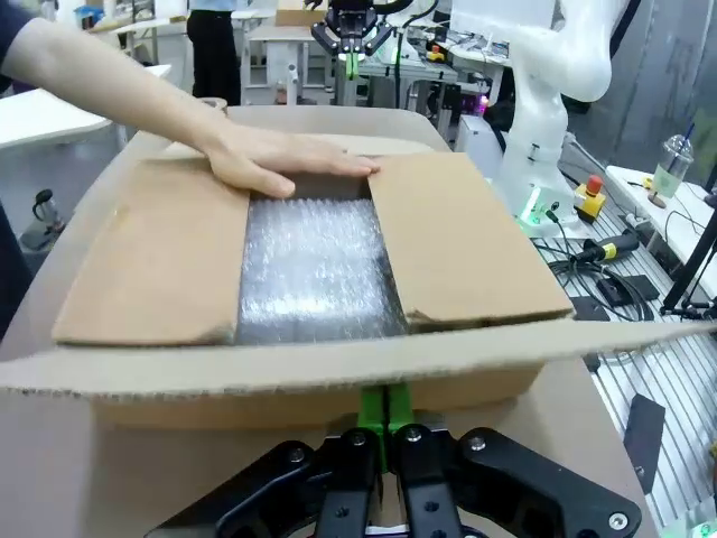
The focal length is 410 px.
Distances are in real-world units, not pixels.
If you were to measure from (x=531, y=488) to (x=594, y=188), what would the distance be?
0.93 m

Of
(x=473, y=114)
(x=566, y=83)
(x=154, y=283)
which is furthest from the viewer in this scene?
(x=473, y=114)

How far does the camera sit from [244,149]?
0.35 meters

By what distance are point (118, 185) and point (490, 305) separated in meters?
0.54

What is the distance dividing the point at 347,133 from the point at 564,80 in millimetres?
399

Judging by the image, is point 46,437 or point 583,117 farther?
point 583,117

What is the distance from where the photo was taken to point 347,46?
1.756ft

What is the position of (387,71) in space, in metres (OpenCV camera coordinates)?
(0.157, -1.037, 1.897)

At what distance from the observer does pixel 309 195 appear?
0.38m

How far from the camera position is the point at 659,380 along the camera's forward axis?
51.0 centimetres

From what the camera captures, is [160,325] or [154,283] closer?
[160,325]

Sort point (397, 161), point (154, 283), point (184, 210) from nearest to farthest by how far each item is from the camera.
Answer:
point (154, 283)
point (184, 210)
point (397, 161)

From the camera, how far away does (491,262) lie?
28.7 centimetres

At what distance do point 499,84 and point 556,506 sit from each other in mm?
2428

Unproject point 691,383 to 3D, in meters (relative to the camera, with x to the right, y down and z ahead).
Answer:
(0.574, 0.188, 0.504)

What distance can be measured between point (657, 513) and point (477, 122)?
1.98 metres

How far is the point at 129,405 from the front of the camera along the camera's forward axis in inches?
9.97

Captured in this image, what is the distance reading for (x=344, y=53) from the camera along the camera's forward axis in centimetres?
54.5

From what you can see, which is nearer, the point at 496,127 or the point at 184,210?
the point at 184,210

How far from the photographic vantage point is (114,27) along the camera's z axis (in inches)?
99.60

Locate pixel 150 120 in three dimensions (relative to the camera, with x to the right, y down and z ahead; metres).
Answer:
(-0.200, -0.149, 0.340)

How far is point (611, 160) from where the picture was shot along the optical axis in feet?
9.37

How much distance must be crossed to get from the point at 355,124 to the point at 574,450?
657 millimetres
